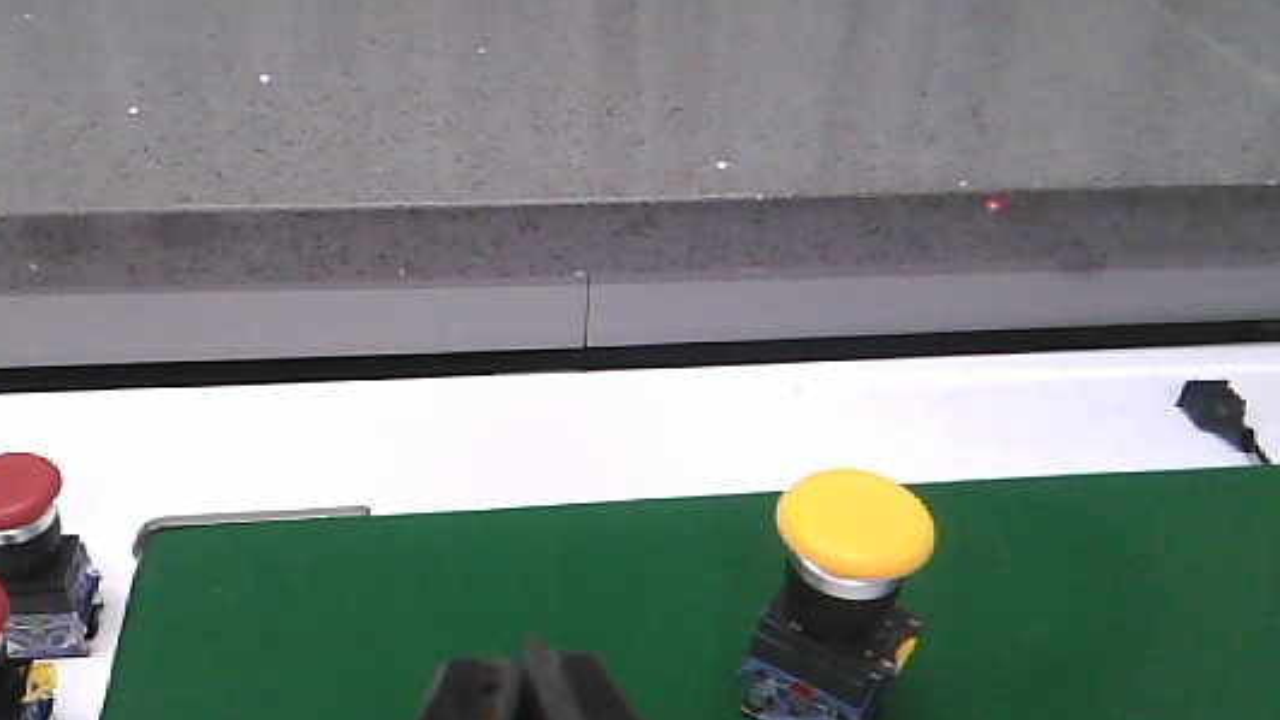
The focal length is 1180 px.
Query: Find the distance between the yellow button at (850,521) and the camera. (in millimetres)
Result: ~295 millimeters
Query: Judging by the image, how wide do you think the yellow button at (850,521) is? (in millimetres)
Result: ~37 millimeters
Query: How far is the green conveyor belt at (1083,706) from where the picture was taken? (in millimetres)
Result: ~342 millimeters
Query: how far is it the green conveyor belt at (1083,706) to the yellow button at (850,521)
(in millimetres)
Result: ~108 millimeters
